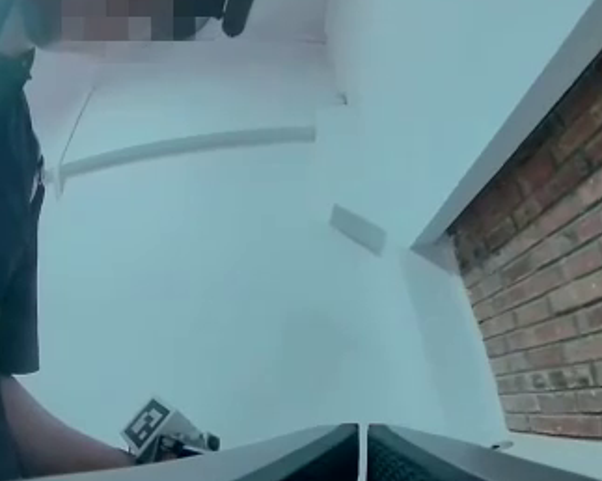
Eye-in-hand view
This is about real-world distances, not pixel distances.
pixel (x=321, y=159)–pixel (x=336, y=178) distance = 7.7 inches.
nearer the camera, pixel (x=321, y=159) or pixel (x=261, y=368) = Pixel (x=261, y=368).
nearest pick (pixel (x=336, y=178), pixel (x=306, y=166)) = Pixel (x=336, y=178).
depth reading for pixel (x=440, y=185) = 26.7 inches.
pixel (x=194, y=191) depth value = 47.6 inches.
pixel (x=576, y=86) z distance from camera = 14.7 inches.
